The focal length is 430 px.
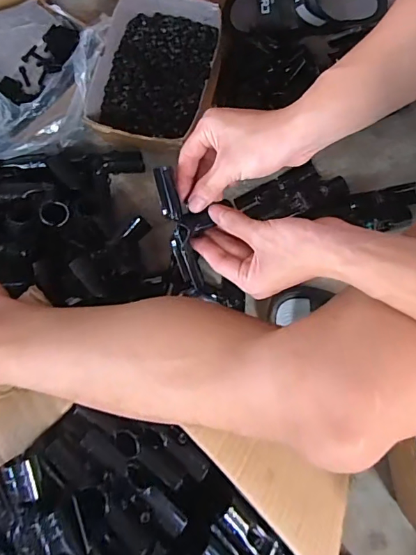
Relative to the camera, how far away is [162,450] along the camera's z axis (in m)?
0.504

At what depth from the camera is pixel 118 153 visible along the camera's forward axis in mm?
613

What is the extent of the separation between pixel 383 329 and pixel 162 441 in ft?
0.867

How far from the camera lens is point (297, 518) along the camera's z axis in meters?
0.536

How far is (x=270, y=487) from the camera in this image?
532 mm

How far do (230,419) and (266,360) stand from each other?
58 mm

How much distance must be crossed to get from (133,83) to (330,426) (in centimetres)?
48.9

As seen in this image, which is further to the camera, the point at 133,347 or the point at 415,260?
the point at 133,347

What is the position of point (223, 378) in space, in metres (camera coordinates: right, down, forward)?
(0.017, 0.078, 0.411)

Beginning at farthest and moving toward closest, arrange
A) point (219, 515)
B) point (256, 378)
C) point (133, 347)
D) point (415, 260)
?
point (219, 515)
point (133, 347)
point (256, 378)
point (415, 260)

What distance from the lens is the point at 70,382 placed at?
1.480 feet

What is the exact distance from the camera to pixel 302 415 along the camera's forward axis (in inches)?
14.63

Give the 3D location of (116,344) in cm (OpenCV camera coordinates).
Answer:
(-8.3, 5.3, 44.9)

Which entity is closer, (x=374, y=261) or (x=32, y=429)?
(x=374, y=261)

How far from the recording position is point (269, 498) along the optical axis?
52.4 centimetres

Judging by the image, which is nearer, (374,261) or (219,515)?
(374,261)

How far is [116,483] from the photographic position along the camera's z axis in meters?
0.502

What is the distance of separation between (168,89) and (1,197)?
264 mm

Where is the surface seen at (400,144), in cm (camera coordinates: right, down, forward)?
(29.3, -20.4, 60.2)

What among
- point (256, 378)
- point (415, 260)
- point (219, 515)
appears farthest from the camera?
point (219, 515)

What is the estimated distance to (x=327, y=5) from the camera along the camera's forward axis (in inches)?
22.81

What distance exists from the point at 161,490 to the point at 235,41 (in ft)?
1.856

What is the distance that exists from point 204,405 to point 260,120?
0.252 meters
